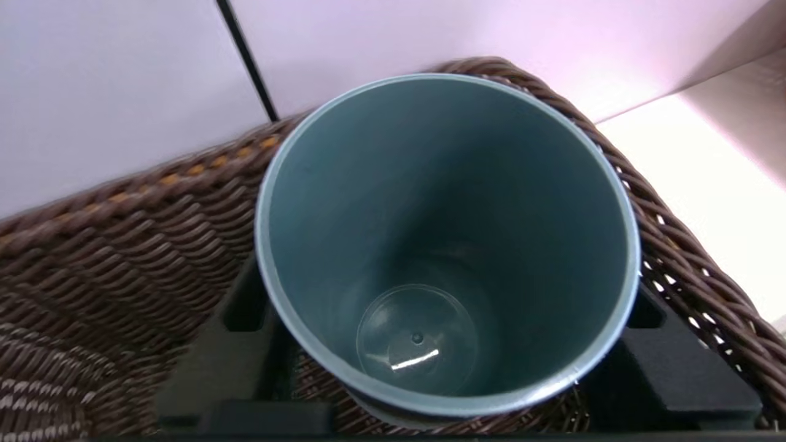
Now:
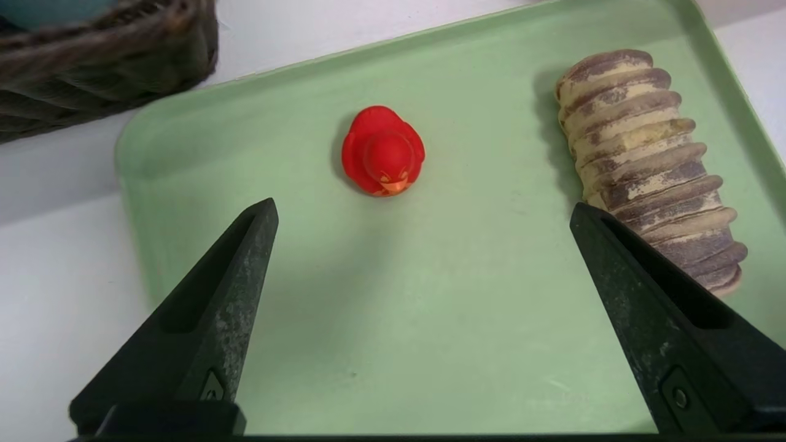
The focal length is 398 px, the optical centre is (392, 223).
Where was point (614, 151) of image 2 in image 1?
out of view
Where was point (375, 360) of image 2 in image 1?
out of view
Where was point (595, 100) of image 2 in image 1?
out of view
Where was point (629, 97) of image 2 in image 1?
out of view
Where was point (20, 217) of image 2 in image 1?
out of view
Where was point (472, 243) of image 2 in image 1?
out of view
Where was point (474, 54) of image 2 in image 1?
out of view
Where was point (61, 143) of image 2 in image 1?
out of view
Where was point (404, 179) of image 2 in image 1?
out of view
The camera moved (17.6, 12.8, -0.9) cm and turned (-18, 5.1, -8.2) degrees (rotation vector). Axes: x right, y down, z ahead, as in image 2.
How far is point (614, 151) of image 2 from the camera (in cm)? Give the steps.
Same point in image 1: out of view, so can't triangulate
Depth ≈ 21.1 cm
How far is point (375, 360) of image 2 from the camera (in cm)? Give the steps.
Same point in image 1: out of view, so can't triangulate
Depth ≈ 21.7 cm
